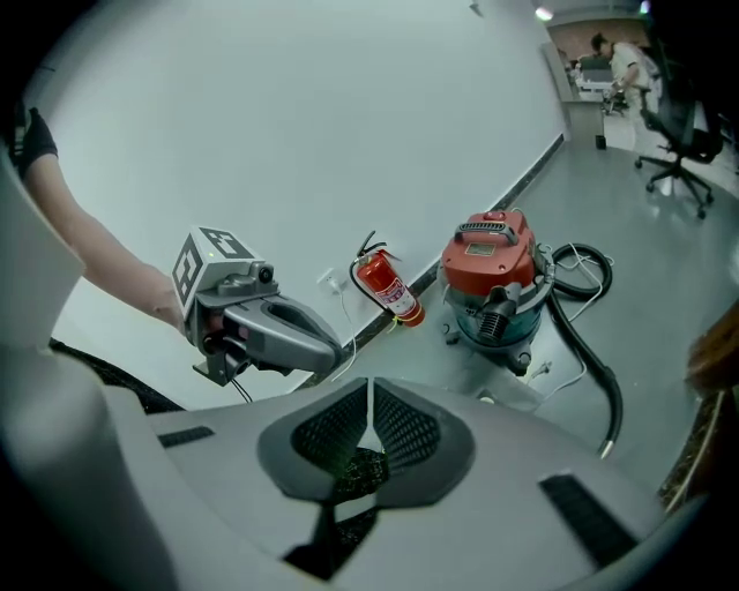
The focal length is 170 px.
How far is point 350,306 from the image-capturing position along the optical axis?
804mm

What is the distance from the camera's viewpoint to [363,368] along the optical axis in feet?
2.782

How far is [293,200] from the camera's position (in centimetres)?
52.0

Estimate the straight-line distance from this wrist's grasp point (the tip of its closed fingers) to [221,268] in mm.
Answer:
145

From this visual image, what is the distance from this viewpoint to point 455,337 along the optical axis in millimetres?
631

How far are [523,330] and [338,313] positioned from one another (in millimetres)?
715

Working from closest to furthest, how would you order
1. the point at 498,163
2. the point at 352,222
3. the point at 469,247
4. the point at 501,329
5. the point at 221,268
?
1. the point at 221,268
2. the point at 501,329
3. the point at 469,247
4. the point at 352,222
5. the point at 498,163

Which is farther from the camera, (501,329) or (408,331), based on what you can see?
(408,331)

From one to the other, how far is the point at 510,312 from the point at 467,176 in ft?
2.511

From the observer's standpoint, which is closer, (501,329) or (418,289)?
(501,329)

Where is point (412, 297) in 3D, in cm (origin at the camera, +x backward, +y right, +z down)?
(-75.9, 19.1, 1.8)

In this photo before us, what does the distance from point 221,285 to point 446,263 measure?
400mm

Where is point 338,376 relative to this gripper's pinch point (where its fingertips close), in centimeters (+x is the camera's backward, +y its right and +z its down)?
(-79.9, -16.6, 41.5)

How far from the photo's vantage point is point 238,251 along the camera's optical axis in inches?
6.20

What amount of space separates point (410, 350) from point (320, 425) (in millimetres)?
765

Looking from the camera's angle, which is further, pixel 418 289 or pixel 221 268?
pixel 418 289

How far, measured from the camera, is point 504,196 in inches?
32.49

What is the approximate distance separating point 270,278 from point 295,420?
16.7 cm

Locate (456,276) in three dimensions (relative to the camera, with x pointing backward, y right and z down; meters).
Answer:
(-0.360, 0.192, -0.037)

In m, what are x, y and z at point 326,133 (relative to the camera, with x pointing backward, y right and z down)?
(-0.446, -0.145, -0.532)

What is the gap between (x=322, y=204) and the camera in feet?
1.842

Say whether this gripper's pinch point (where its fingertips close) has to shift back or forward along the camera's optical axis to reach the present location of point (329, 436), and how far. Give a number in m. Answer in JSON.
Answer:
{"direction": "back", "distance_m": 0.040}

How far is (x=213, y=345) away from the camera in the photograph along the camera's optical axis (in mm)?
129

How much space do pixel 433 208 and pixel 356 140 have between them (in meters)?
0.433

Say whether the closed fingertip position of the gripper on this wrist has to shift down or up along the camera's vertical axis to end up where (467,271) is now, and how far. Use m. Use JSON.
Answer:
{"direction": "up", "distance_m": 0.097}

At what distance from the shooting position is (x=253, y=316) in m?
0.127

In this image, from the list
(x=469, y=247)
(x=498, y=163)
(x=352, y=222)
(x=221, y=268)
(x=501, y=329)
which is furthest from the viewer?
(x=498, y=163)
